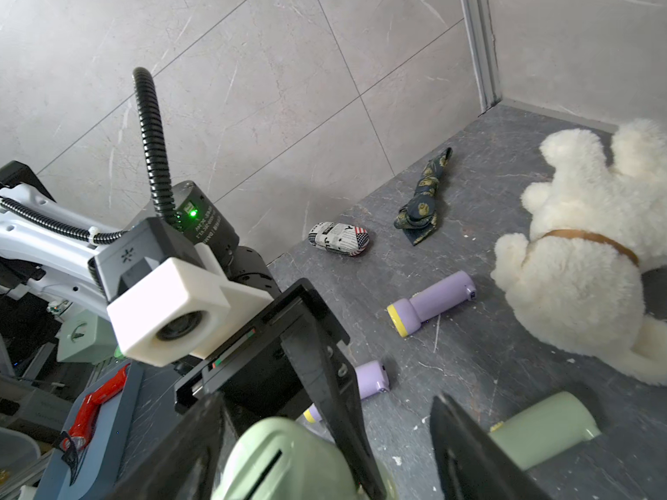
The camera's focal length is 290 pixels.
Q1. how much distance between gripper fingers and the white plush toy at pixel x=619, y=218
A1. Approx. 13.8 inches

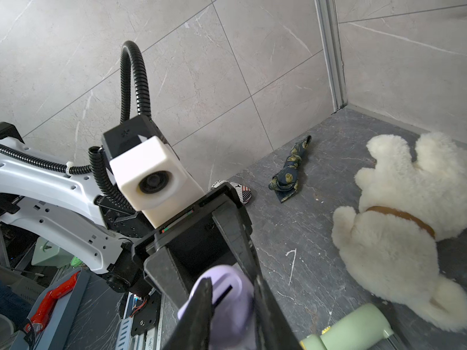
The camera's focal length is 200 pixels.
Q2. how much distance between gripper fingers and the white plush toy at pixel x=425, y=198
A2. Approx. 12.4 inches

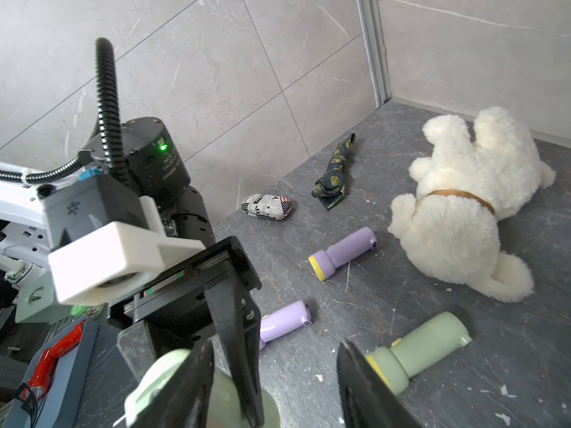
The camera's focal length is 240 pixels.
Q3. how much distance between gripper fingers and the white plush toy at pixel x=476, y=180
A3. Approx. 14.0 inches

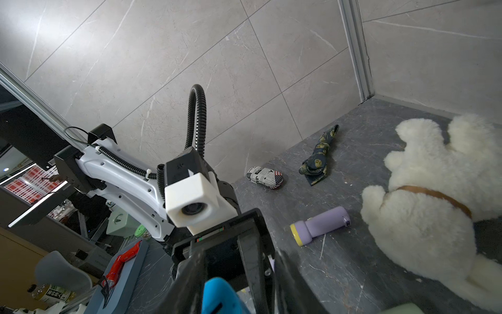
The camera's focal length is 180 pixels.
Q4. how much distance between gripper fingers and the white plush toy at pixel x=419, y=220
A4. Approx. 10.9 inches

